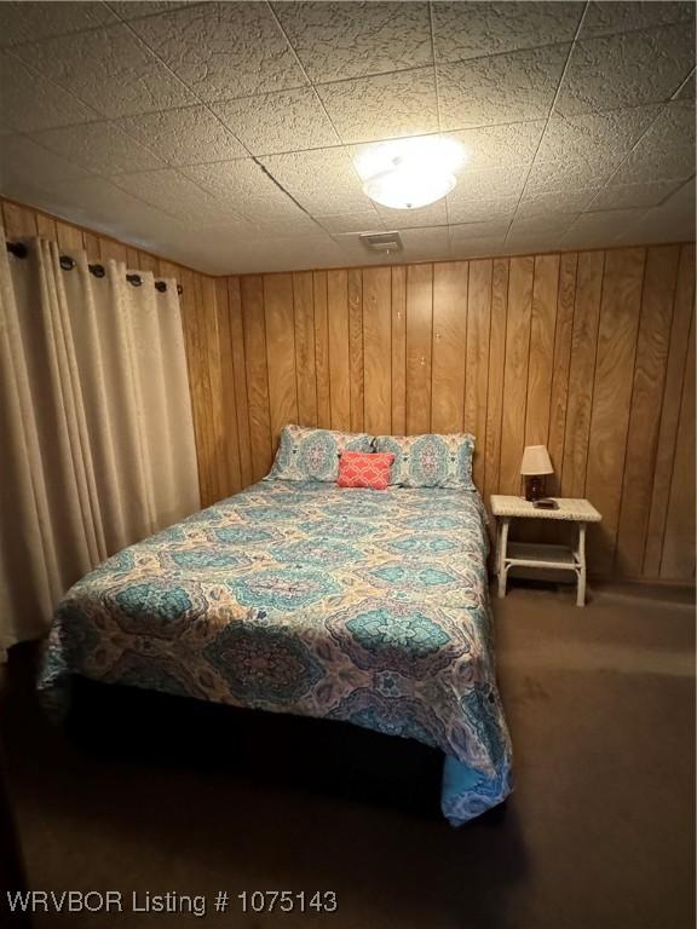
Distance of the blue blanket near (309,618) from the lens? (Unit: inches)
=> 69.4 in.
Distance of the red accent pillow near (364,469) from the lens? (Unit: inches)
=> 123.5 in.
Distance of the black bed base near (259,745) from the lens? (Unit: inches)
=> 73.8 in.
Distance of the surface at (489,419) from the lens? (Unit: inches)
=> 129.2 in.
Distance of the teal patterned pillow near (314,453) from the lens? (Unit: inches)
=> 129.7 in.
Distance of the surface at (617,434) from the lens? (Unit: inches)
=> 122.8 in.
